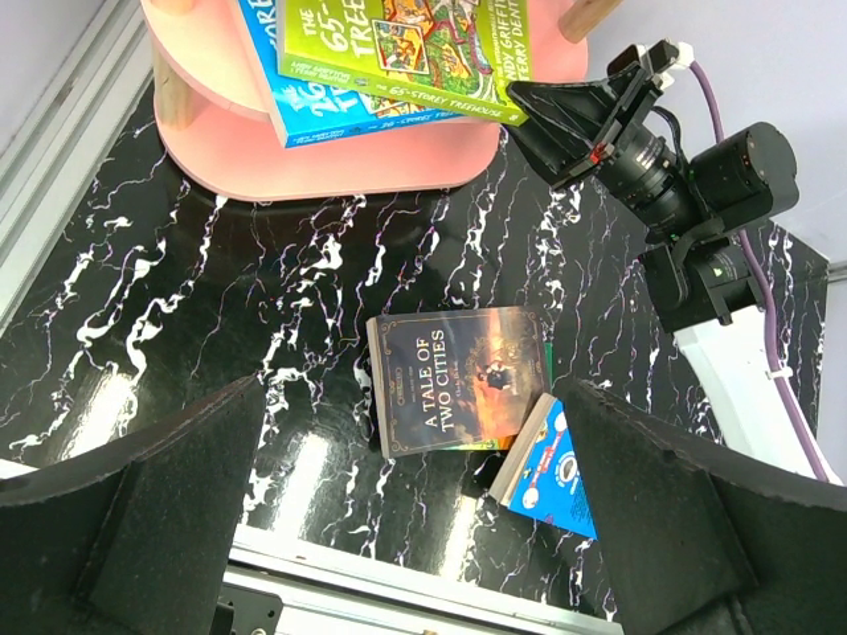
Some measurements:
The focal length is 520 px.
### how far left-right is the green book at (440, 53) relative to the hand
1 cm to the right

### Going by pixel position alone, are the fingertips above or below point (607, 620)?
above

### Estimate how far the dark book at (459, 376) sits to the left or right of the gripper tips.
4 cm to the right

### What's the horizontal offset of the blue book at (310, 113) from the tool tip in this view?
8 cm to the left

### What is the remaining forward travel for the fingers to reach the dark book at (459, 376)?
24 cm

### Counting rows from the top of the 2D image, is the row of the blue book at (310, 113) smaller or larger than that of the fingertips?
smaller

